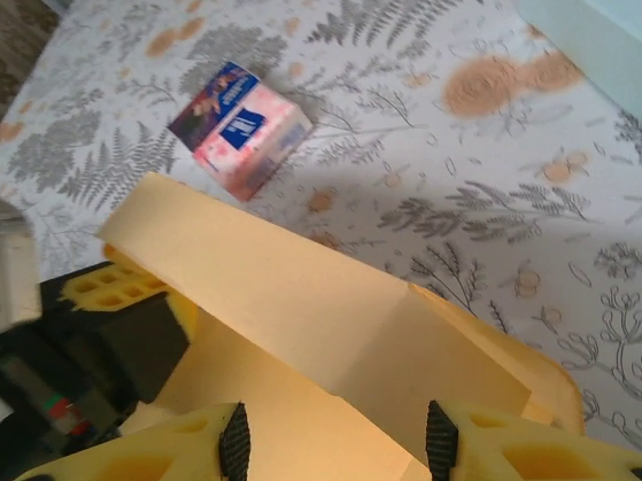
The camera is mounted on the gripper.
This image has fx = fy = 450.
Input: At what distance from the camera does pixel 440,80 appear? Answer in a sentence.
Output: From the viewpoint of this photo, pixel 440,80 is 28.7 centimeters away.
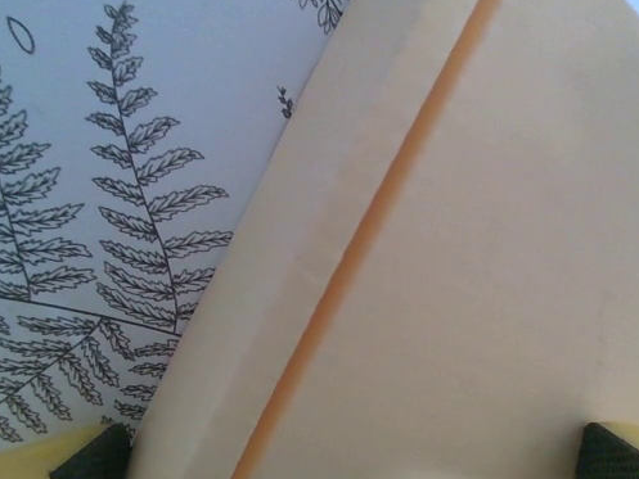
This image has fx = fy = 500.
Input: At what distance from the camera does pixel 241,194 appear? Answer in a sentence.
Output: From the viewpoint of this photo, pixel 241,194 is 9.5 centimeters away.
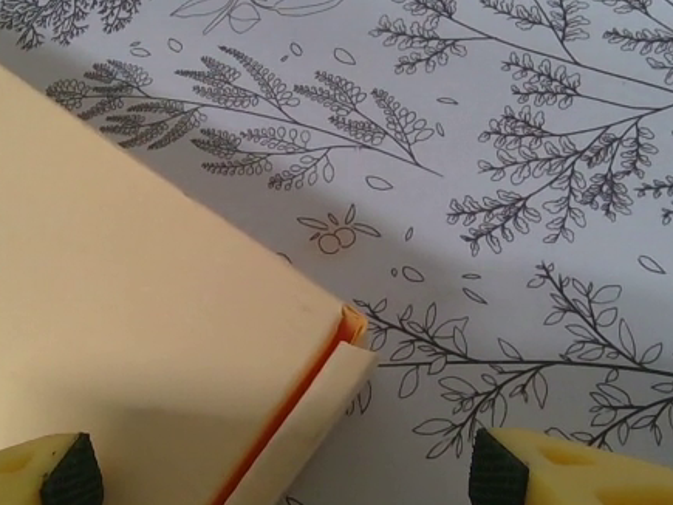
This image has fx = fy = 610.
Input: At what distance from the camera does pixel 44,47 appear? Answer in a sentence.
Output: From the viewpoint of this photo, pixel 44,47 is 16.7 centimeters away.
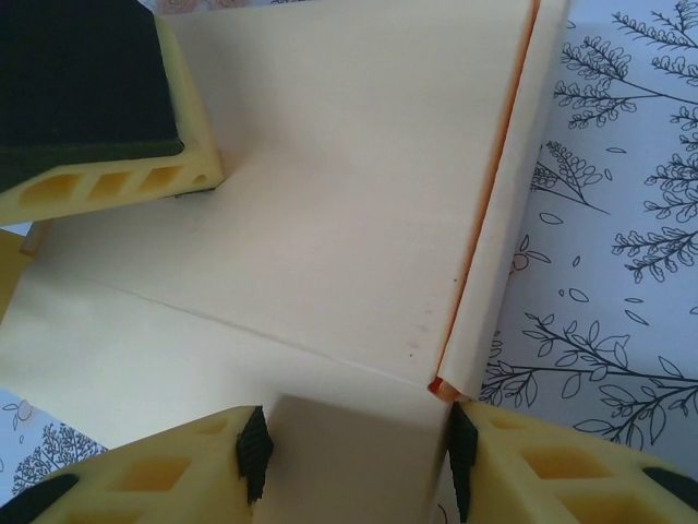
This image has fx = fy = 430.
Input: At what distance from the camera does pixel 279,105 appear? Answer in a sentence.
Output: From the viewpoint of this photo, pixel 279,105 is 12.4 centimeters away.
